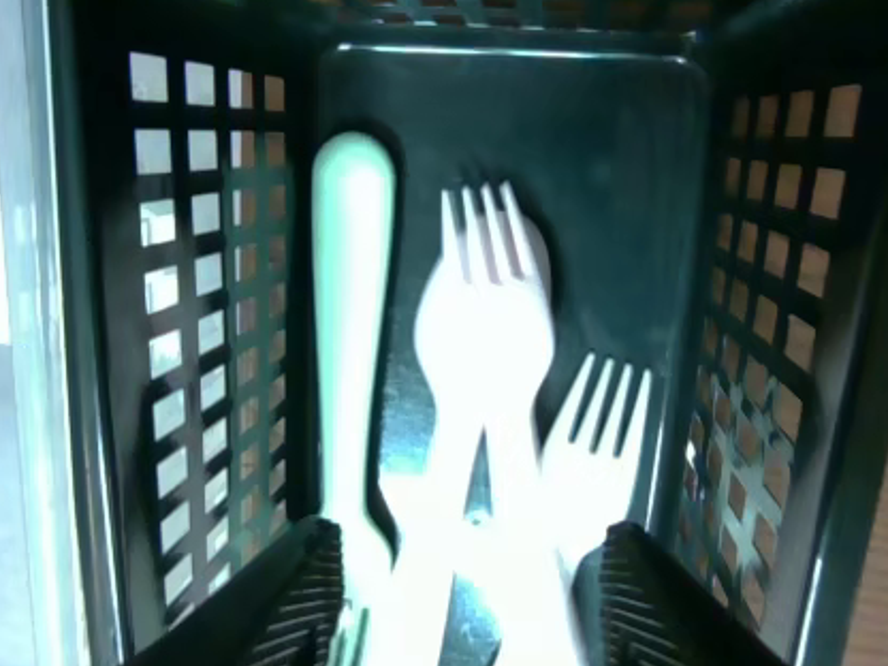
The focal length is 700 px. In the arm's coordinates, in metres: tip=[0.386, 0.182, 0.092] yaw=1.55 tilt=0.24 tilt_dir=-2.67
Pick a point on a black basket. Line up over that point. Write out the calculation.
Black basket: pixel (703, 86)
Spot straight below the gripper: (507, 379)
Error right in the picture ≈ 0.046 m
Error up in the picture ≈ 0.074 m
Picture right, in the arm's axes = (cos(yaw), sin(yaw)) = (cos(1.55), sin(1.55)) = (0.021, 1.000)
Picture up, in the arm's axes = (-sin(yaw), cos(yaw)) = (-1.000, 0.021)
Move = error right × picture right + error up × picture up = 0.046 × (0.021, 1.000) + 0.074 × (-1.000, 0.021) = (-0.073, 0.048) m
New position = tip + move = (0.386, 0.182) + (-0.073, 0.048) = (0.313, 0.230) m
Length of the move = √((-0.073)² + 0.048²) = 0.087 m
Lined up already (within 0.02 m)? 0.087 ≥ 0.02, so no
